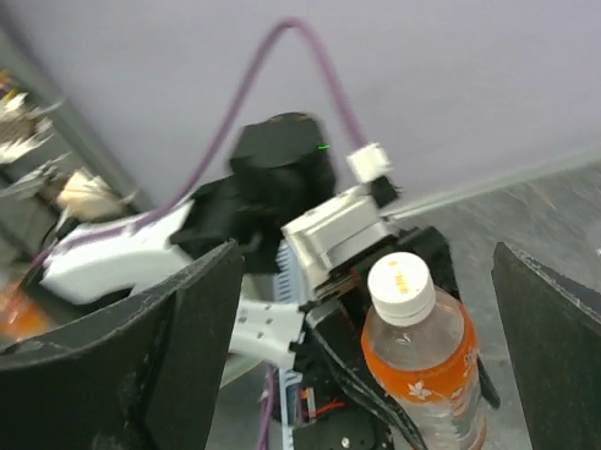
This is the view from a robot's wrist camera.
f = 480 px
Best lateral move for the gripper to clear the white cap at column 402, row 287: left.
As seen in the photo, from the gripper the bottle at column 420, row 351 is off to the right.
